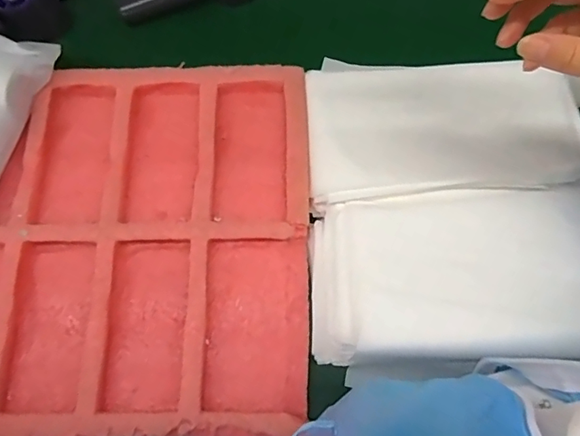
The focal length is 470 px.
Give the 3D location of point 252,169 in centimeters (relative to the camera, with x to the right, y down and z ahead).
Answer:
(-3.6, -4.6, 44.9)

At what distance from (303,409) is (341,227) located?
15.1cm

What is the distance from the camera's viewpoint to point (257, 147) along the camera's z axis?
456 mm

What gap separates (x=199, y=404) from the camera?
14.99 inches

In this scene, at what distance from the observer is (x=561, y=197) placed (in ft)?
1.356

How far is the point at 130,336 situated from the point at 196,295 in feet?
0.225

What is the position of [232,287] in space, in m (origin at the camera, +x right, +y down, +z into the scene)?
(-0.051, 0.061, 0.421)

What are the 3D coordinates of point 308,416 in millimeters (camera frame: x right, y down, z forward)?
(15, 158, 391)

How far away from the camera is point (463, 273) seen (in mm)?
395

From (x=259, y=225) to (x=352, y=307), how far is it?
0.351ft

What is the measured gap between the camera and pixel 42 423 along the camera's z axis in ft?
1.243

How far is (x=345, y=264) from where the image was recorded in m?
0.406

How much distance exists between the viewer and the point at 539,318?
385mm

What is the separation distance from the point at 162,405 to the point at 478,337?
10.22 inches

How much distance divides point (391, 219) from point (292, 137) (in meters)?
0.117

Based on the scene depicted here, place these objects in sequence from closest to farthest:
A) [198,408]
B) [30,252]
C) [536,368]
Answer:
[536,368] < [198,408] < [30,252]

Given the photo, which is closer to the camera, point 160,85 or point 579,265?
point 579,265

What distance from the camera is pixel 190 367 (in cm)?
38.8

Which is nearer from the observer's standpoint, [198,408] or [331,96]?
[198,408]

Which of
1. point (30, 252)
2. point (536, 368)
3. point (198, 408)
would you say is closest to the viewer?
point (536, 368)

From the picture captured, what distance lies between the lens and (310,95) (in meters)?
0.439

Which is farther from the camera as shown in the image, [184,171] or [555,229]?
[184,171]

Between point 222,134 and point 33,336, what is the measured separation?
0.243 metres
